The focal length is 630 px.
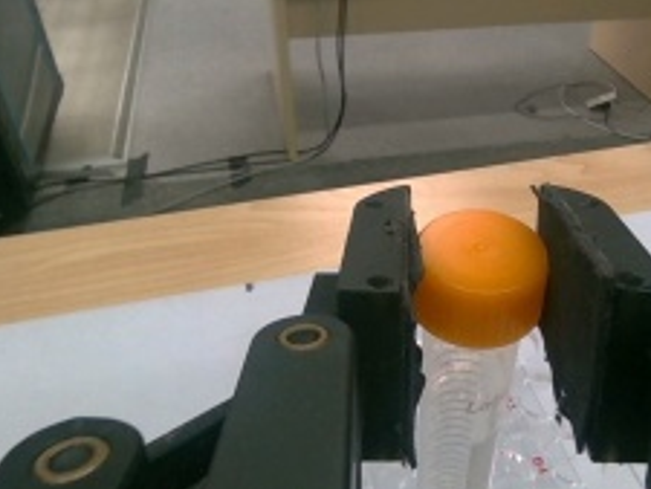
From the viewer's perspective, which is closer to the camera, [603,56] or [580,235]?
[580,235]

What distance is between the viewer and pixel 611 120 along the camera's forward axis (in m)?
1.79

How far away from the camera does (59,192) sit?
160.2cm

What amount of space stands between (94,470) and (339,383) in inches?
0.92

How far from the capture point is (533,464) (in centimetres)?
18.5

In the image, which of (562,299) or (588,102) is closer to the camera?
(562,299)

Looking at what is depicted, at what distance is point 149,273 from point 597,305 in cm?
34.8

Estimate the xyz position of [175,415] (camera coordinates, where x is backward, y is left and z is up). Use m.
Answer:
(-0.293, 0.066, -0.076)

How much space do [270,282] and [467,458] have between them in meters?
0.25

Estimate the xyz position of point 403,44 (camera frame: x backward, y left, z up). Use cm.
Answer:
(-225.0, -28.8, 72.6)

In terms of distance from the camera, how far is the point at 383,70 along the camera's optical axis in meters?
2.09

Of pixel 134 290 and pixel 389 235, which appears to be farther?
pixel 134 290

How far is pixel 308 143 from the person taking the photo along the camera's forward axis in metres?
1.75

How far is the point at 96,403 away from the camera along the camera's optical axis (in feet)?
0.99

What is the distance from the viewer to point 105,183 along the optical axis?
1.63 metres

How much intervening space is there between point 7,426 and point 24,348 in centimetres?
4.5

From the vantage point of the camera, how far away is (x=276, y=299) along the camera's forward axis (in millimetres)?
344

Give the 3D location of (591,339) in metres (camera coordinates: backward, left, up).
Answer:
(-0.075, -0.033, -0.012)

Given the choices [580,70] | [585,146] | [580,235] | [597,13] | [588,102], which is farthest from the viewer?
[580,70]

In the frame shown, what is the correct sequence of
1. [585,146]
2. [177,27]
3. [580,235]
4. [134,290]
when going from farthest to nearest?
1. [177,27]
2. [585,146]
3. [134,290]
4. [580,235]

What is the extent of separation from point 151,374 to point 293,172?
1357 millimetres

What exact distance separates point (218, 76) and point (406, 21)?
0.82m

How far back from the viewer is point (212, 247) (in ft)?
1.34
